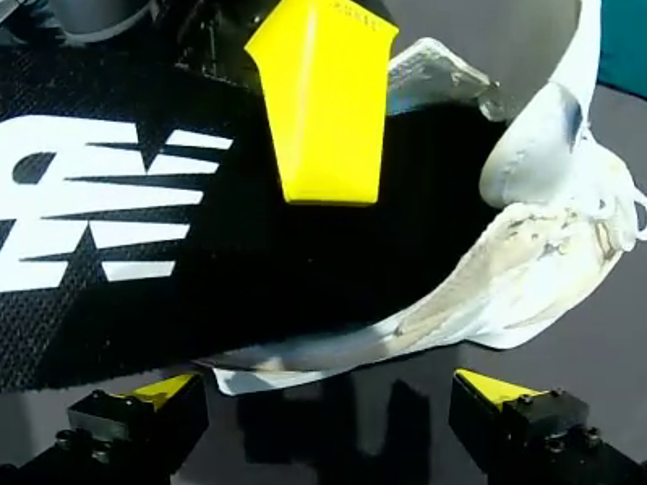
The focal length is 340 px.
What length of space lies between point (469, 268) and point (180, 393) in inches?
3.73

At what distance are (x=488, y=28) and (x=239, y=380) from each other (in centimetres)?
40.2

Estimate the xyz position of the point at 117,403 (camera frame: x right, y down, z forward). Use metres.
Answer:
(-0.055, 0.042, 0.072)

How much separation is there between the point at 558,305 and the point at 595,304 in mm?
76

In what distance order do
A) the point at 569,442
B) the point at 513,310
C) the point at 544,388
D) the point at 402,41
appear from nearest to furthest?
the point at 569,442
the point at 513,310
the point at 544,388
the point at 402,41

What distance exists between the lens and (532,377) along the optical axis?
0.163m

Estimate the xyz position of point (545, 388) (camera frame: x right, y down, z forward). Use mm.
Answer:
(132, 86, 160)

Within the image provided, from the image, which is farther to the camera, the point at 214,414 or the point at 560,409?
the point at 214,414

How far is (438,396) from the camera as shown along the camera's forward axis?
0.163m

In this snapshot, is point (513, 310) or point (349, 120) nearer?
point (349, 120)

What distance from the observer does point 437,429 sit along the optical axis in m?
0.156

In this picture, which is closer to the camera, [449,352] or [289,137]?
[289,137]

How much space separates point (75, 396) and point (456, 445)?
0.231m

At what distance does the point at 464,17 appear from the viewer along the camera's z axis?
0.300 meters

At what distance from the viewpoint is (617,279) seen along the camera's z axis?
7.20 inches

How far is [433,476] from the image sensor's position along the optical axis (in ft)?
0.478

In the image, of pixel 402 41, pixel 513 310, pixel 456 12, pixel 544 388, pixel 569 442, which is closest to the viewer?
pixel 569 442

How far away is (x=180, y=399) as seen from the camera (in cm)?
9.5

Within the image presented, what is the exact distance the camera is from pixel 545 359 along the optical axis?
0.167 m

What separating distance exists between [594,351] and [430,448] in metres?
0.128

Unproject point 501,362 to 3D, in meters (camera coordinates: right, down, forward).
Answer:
(0.102, 0.068, 0.168)

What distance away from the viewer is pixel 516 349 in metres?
0.170
